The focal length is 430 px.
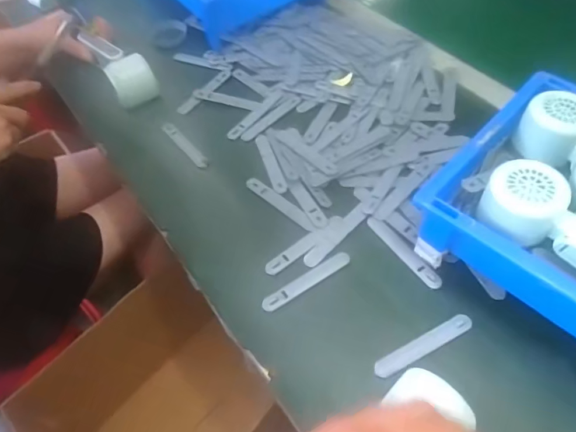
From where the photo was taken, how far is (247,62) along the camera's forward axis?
1.917ft

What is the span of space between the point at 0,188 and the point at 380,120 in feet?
1.976

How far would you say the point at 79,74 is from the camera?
0.582 meters

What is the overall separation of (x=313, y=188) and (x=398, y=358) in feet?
0.623

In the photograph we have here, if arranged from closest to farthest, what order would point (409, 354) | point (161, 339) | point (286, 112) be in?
point (409, 354) < point (286, 112) < point (161, 339)

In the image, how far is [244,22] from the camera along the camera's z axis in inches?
23.83

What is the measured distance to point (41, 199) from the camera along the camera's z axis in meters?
0.789

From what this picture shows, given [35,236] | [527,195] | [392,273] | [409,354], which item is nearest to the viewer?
[527,195]

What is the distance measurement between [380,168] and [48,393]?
54.4 cm

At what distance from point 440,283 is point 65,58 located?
0.539 m

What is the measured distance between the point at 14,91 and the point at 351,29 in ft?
1.393

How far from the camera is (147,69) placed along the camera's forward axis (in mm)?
530

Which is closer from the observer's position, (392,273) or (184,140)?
(392,273)

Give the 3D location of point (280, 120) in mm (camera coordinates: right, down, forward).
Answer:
(-9, -116, 524)

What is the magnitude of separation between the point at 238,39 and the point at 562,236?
47.2 centimetres

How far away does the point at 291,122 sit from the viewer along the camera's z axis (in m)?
0.519

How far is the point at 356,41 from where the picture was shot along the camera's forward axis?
58.5cm

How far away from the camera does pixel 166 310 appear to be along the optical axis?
2.324ft

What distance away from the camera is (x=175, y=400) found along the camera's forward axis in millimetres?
745

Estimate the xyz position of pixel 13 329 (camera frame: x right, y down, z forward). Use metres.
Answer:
(-0.509, 0.211, 0.808)

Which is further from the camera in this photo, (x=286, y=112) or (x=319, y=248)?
(x=286, y=112)

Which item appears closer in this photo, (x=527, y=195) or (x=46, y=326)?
(x=527, y=195)

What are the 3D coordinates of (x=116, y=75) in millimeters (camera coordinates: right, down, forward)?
(-202, -165, 508)
